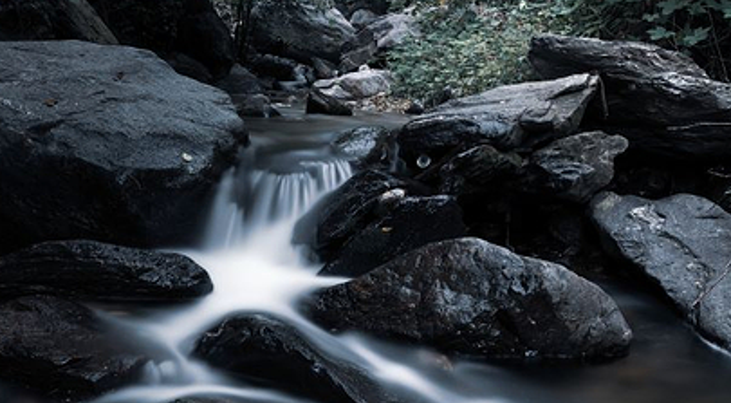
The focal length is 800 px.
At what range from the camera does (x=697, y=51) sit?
25.7 ft

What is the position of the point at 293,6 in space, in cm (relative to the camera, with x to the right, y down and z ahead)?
(-132, -354, 1449)

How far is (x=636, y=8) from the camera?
26.8 ft

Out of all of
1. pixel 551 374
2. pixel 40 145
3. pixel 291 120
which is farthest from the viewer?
pixel 291 120

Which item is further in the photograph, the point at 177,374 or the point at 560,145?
the point at 560,145

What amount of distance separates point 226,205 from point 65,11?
4.87 m

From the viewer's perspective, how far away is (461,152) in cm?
643

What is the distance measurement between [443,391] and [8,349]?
234 cm

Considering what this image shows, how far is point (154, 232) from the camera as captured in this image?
19.2 feet

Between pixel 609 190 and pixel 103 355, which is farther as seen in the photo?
pixel 609 190

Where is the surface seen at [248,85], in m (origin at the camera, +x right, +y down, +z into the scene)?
(-2.11, -2.08, 14.29)

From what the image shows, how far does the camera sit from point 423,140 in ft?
22.1

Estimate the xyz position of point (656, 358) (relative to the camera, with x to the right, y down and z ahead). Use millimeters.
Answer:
(1796, 975, 5079)

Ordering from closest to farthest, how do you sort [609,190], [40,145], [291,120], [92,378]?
[92,378] < [40,145] < [609,190] < [291,120]

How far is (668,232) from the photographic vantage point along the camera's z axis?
6068 mm

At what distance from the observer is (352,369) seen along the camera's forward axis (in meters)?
4.41

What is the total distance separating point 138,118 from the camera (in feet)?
20.1

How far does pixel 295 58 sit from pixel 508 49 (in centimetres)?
941

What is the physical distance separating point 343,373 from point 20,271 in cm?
237

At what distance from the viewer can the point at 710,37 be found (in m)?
7.71

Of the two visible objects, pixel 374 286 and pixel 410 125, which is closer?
pixel 374 286

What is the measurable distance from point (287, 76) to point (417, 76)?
5.16 m

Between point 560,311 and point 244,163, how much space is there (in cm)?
323
